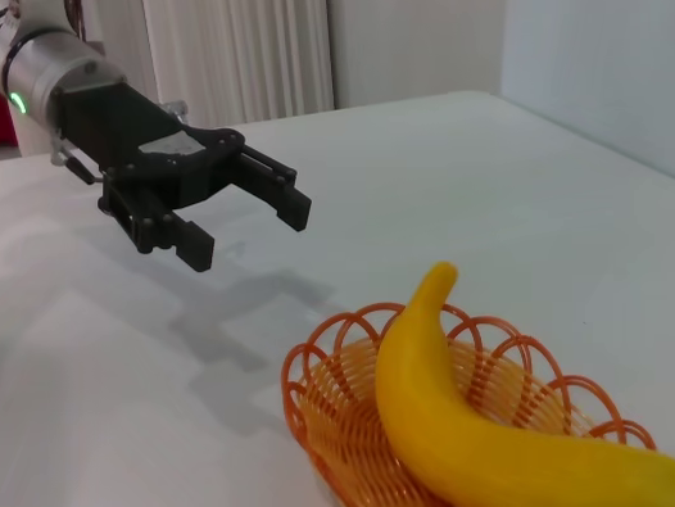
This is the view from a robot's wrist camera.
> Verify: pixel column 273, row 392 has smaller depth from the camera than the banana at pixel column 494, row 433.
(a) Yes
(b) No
b
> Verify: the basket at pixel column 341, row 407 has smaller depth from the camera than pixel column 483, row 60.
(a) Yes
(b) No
a
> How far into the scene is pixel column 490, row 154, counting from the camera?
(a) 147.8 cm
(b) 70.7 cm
b
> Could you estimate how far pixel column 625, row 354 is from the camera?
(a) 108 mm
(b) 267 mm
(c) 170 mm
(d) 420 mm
d
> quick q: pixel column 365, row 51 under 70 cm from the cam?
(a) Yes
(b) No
b
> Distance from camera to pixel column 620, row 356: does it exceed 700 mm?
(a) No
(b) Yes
a
